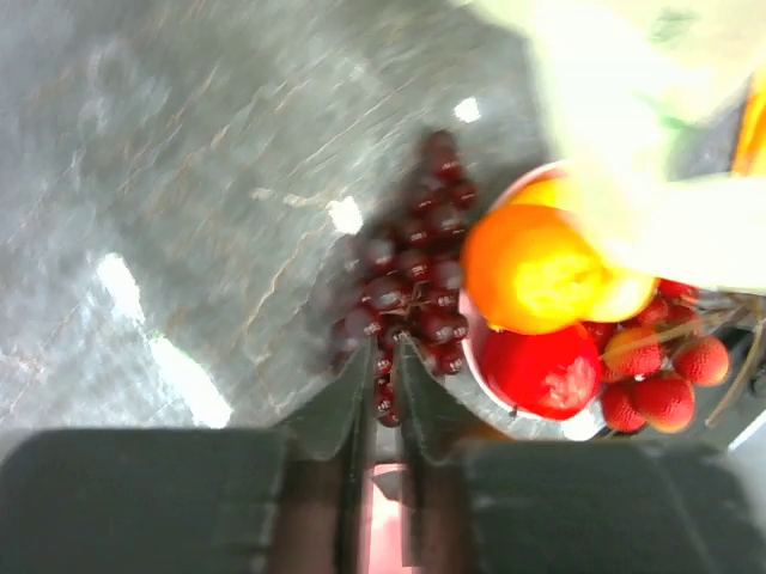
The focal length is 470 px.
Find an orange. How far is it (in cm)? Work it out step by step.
Location: (533, 274)
Opposite edges: (486, 217), (571, 324)
Apparent size = sqrt((571 - 486)^2 + (324 - 217)^2) = 137 px
Physical size ≈ 7.9 cm
Depth = focal length * physical size / apparent size = 470 * 7.9 / 137 = 27.1 cm
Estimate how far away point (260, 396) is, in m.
0.297
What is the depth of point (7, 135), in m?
0.221
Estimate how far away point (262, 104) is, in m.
0.266
